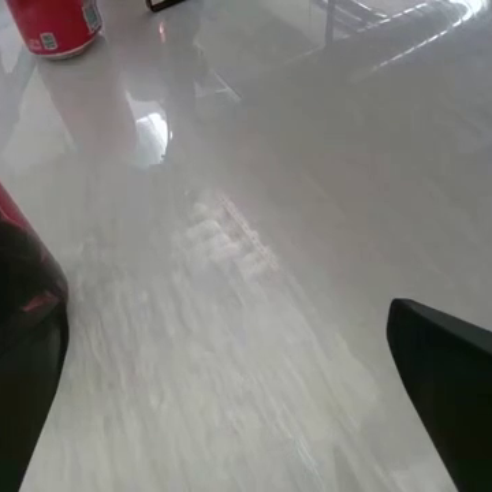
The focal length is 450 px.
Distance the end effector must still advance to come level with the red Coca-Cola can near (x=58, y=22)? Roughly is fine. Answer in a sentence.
In the gripper's forward direction, the gap from the tips to the red Coca-Cola can near (x=58, y=22) measures 28cm.

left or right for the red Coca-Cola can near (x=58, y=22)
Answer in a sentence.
Aligning the TCP with the red Coca-Cola can near (x=58, y=22) requires a shift to the left.

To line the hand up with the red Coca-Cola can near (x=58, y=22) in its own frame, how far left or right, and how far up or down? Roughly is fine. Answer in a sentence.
The alignment correction needed for the red Coca-Cola can near (x=58, y=22) in the gripper's own frame is 12cm to the left and 10cm up.

